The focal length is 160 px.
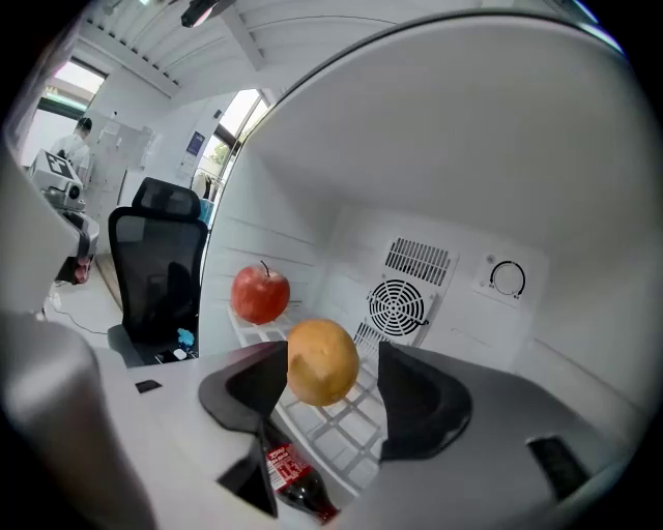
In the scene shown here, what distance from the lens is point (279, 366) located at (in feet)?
0.25

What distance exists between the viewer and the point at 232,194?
0.17 m

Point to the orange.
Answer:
(322,361)

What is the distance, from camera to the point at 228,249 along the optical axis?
19.5cm

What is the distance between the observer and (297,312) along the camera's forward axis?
0.30 metres

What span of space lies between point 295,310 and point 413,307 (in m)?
0.22

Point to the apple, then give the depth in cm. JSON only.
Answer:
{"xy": [260, 293], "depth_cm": 17.7}

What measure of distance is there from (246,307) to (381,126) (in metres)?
0.22

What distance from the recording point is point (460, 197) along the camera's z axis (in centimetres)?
12.1

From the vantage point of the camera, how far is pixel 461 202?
0.13m

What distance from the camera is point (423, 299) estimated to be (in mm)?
187

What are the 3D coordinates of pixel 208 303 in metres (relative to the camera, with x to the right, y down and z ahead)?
(-0.188, 0.060, 0.197)

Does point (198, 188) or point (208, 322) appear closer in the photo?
point (208, 322)

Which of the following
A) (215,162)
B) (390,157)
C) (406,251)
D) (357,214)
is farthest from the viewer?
(215,162)

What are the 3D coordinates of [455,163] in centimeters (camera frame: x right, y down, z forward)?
(9.2, -7.6, 8.6)

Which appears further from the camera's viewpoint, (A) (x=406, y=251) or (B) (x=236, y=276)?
(A) (x=406, y=251)

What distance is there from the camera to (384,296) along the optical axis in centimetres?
22.1

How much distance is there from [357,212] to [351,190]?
59 mm

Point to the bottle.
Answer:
(291,477)

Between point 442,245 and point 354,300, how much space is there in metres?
0.16
